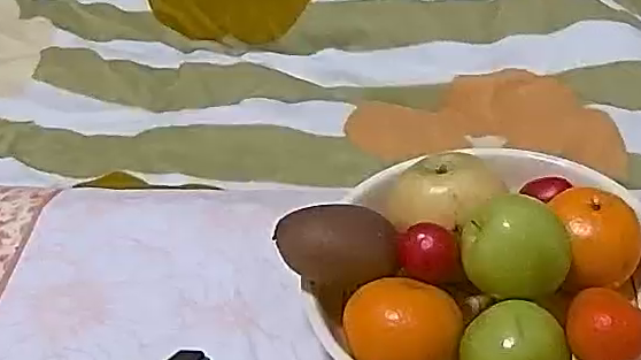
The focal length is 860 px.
In the photo, is the yellow pear further right or further left than the brown kiwi? right
Looking from the pink floral cloth at <230, 326> in the image, is the yellow pear up or down? up
Which side is the pink floral cloth at <230, 326> on compared to the brown kiwi in the image, right or left? left
